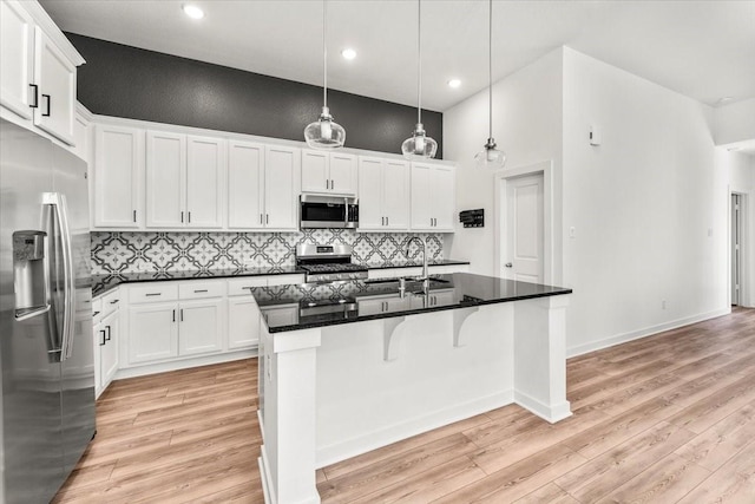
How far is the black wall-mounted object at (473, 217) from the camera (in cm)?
492.6
